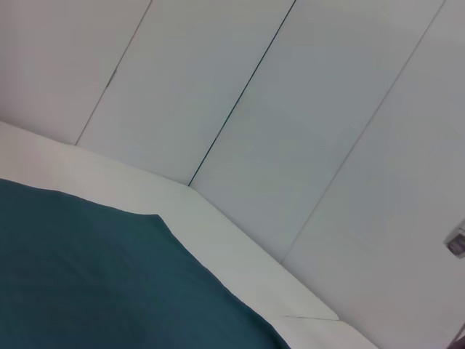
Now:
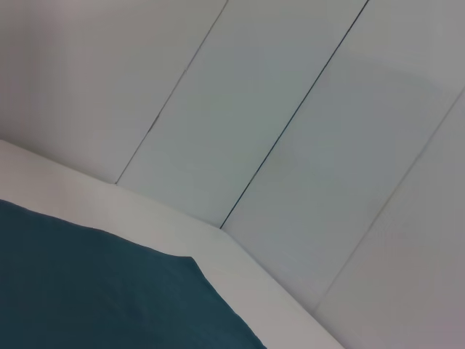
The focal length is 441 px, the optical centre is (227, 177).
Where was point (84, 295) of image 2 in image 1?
[45, 258]
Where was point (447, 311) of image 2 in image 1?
[409, 251]
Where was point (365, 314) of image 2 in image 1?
[332, 259]
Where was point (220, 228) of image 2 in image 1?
[188, 185]
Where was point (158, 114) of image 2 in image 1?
[115, 70]
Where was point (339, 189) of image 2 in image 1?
[304, 140]
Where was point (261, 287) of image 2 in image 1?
[231, 240]
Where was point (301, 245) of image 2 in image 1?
[268, 197]
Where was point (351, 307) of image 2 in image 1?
[318, 253]
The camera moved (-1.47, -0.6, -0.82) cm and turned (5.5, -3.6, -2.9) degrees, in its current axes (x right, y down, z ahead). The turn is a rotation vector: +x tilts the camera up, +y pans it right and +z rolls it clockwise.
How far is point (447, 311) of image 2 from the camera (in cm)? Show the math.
Match in image 1: (409, 251)
Lens distortion: small
With the camera's turn undone = (409, 251) rotated by (-5.5, 3.6, 2.9) degrees = (442, 309)
Parallax in x = 442 − 447 = -5 px, too small to triangulate
Depth ≈ 84.6 cm
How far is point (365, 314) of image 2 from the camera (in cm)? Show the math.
Match in image 1: (332, 259)
Lens distortion: small
With the camera's turn undone = (332, 259) rotated by (-5.5, 3.6, 2.9) degrees = (359, 312)
Parallax in x = 359 − 365 = -6 px, too small to triangulate
Depth ≈ 94.8 cm
